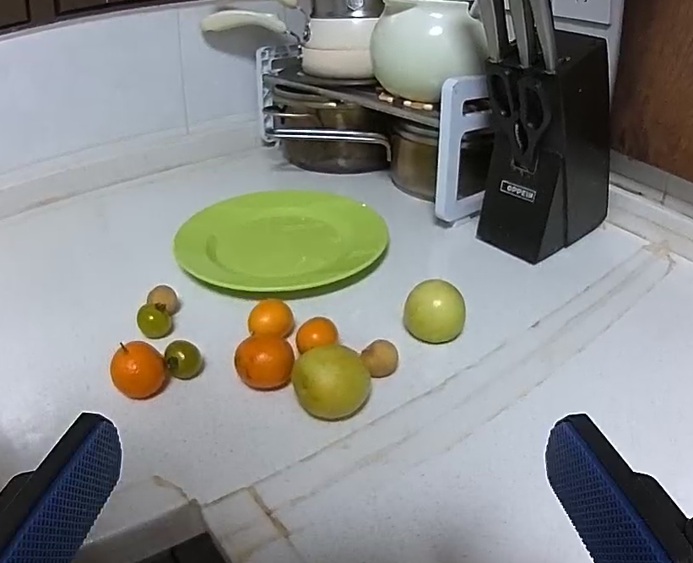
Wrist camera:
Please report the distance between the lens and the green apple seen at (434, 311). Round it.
around 39 centimeters
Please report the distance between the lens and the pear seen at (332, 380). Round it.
around 32 centimeters
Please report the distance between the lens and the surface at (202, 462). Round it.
around 31 centimeters
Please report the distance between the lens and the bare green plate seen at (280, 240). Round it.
around 55 centimeters
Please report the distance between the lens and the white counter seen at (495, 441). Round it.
around 32 centimeters
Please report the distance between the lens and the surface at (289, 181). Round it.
around 71 centimeters
